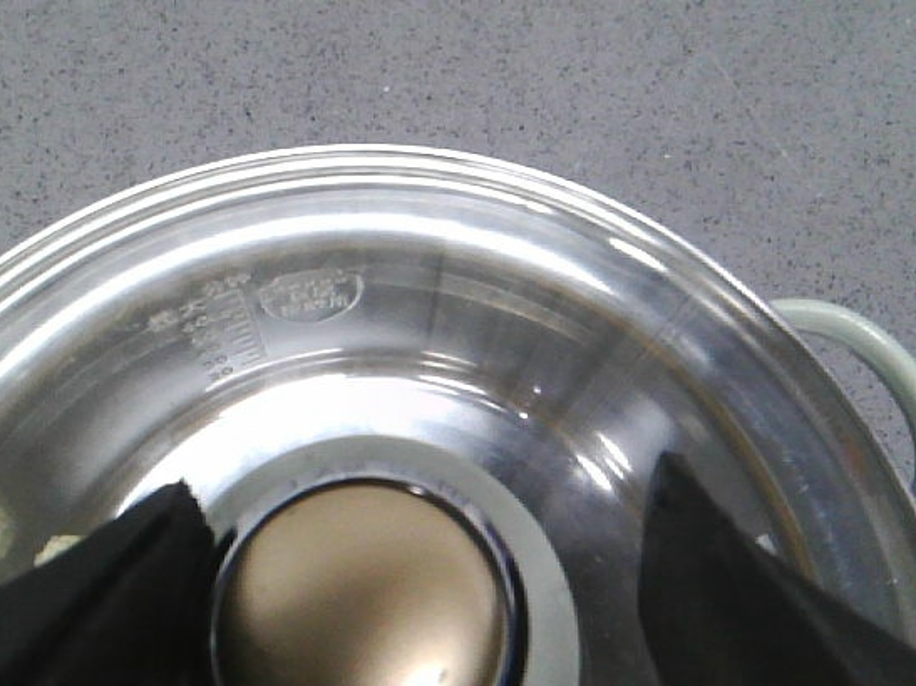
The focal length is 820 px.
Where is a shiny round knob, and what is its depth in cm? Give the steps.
Location: (364, 614)
Opposite edges: (216, 634), (508, 634)
Span in pixels = 508 − 216 = 292 px
Actual span ≈ 3.8 cm
Depth = focal length × actual span / span in pixels = 820 × 3.8 / 292 = 10.7 cm
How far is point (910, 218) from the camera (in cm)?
38.4
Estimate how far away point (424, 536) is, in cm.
11.3
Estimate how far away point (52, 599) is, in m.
0.080
